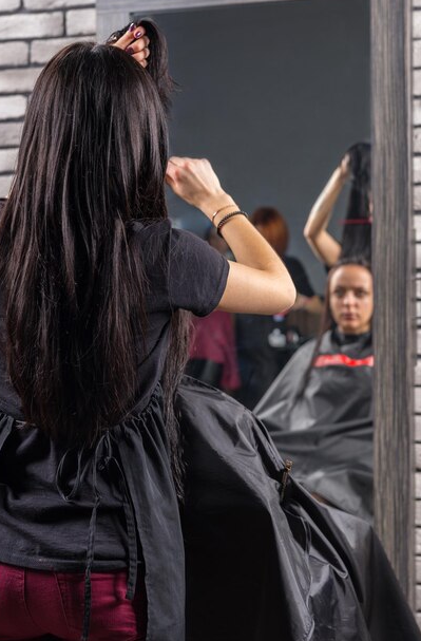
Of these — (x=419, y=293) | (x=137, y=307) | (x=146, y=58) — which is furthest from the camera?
(x=419, y=293)

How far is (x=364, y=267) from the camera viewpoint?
3056mm

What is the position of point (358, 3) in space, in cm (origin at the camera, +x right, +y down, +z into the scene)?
(48, -102, 300)

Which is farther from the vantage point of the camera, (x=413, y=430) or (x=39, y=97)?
(x=413, y=430)

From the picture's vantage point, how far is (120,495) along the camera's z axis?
1.45 meters

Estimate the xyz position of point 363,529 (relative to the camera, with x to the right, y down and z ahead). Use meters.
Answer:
(0.40, 0.54, 2.40)

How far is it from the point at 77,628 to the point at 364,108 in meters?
2.09

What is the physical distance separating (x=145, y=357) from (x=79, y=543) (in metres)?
0.30

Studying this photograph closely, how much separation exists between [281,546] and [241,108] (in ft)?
5.58

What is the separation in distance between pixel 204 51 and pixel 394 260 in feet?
3.14

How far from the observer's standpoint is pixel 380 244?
9.93 feet

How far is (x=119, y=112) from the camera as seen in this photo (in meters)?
1.42

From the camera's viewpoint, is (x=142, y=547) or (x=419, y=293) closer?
(x=142, y=547)

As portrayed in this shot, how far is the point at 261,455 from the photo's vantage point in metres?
1.98

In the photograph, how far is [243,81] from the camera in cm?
311

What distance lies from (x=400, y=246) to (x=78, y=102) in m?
1.80

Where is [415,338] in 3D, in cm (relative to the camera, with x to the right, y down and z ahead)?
(67, 6, 301)

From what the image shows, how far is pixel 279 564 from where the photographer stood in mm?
1878

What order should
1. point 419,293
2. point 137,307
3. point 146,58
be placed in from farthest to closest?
1. point 419,293
2. point 146,58
3. point 137,307

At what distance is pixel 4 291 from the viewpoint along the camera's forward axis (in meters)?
1.47

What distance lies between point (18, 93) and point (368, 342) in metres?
1.57

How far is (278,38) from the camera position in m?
3.07

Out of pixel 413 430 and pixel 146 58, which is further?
pixel 413 430
